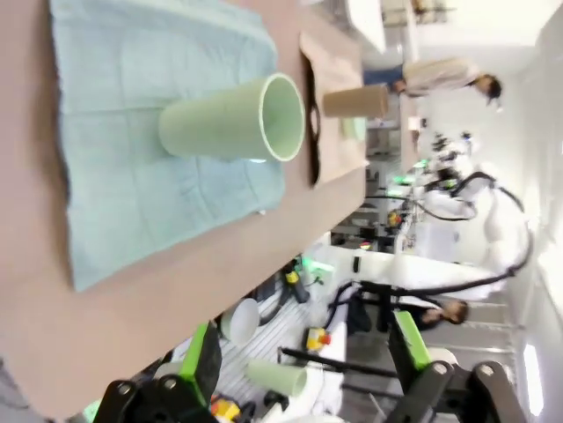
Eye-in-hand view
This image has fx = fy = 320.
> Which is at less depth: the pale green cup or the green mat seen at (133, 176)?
pale green cup
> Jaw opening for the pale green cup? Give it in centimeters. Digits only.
7.1
